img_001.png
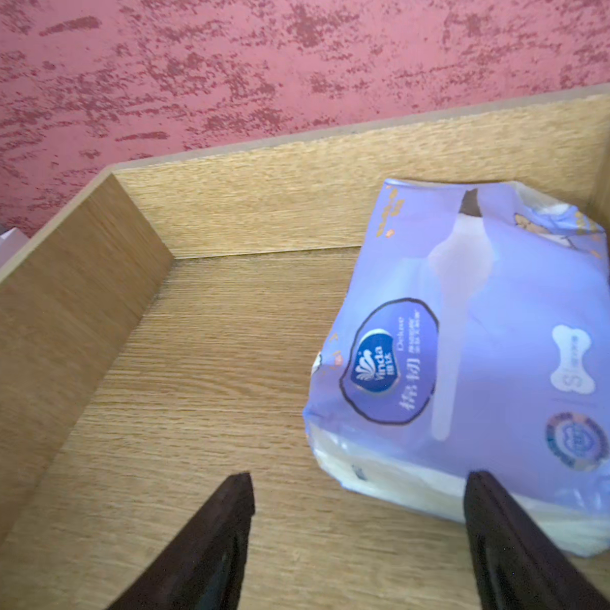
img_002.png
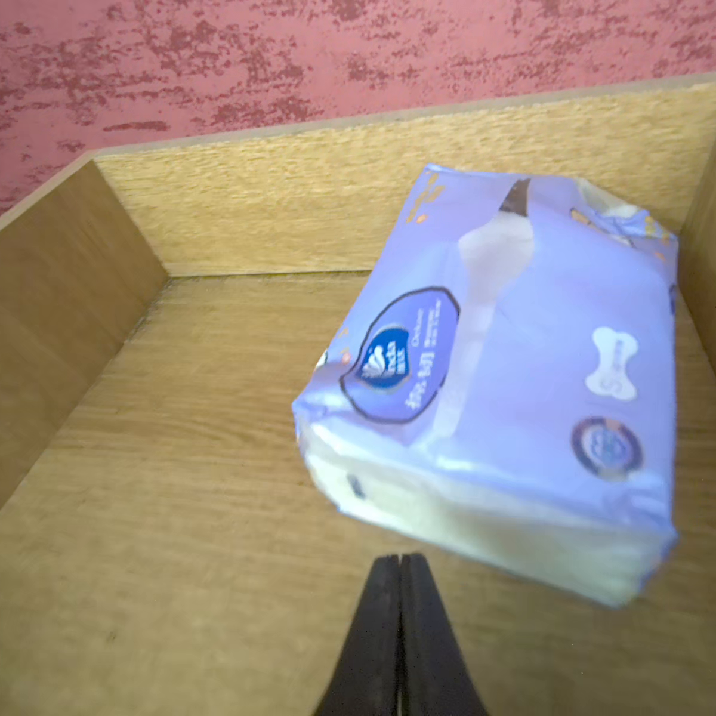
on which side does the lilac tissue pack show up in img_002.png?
right
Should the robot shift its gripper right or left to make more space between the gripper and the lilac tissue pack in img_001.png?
left
